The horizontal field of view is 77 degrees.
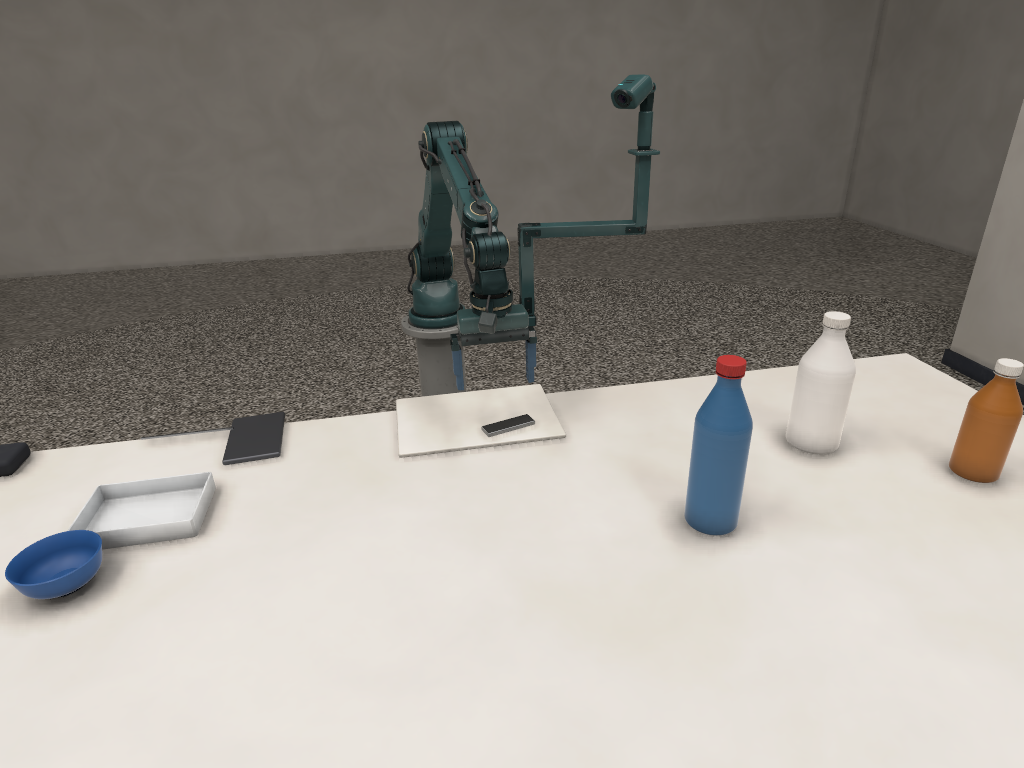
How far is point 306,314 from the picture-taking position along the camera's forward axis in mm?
4374

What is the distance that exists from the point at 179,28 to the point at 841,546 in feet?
19.030

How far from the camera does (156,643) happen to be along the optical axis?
71.5cm

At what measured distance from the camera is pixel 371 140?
5470 mm

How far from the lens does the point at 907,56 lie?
5575 millimetres

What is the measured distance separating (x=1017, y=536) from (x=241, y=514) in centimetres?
104.5

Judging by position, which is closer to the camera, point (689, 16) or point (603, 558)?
point (603, 558)

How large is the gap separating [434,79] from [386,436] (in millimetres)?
5018

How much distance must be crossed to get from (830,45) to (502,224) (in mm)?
3382

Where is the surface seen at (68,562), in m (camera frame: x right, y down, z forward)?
(-0.568, 0.228, 0.823)

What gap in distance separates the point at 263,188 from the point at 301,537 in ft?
17.371

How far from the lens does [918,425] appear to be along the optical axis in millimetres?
1088

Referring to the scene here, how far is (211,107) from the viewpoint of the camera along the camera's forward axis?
16.888ft

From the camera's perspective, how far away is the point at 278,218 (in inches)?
220.45

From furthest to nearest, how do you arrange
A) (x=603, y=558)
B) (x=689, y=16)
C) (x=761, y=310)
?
(x=689, y=16) → (x=761, y=310) → (x=603, y=558)

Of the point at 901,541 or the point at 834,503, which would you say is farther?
the point at 834,503

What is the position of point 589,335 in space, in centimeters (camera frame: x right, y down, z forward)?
(46.8, -29.3, 388.6)

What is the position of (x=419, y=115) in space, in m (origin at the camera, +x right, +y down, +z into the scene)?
(-0.785, -2.277, 5.456)

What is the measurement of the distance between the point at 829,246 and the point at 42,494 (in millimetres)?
5899

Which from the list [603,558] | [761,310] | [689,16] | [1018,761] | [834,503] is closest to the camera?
[1018,761]

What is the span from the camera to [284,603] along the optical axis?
76.3 centimetres

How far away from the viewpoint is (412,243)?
590.7 centimetres

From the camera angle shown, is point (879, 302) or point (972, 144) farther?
point (972, 144)
